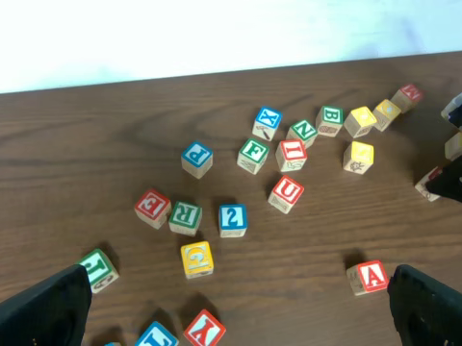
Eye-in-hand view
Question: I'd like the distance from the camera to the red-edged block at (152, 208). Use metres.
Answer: Around 0.350 m.

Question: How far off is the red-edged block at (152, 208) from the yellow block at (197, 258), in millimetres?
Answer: My estimate is 76 mm.

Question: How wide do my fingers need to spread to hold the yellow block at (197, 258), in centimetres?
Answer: Something like 2.9 cm.

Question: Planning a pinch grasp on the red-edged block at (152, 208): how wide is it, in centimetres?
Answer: Just about 3.7 cm.

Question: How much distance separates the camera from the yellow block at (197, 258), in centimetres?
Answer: It's about 32.9 cm away.

